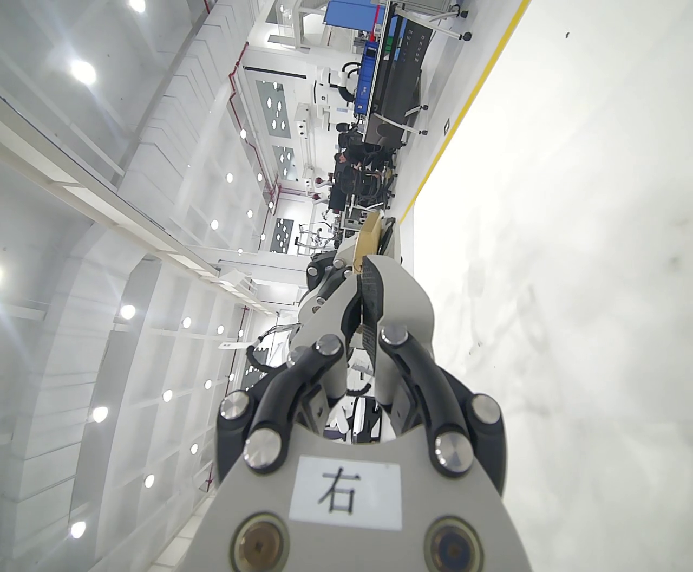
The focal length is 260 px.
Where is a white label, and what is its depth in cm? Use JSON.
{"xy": [333, 491], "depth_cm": 5.0}
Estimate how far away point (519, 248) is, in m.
0.24
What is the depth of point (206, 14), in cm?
387.9
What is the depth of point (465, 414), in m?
0.07
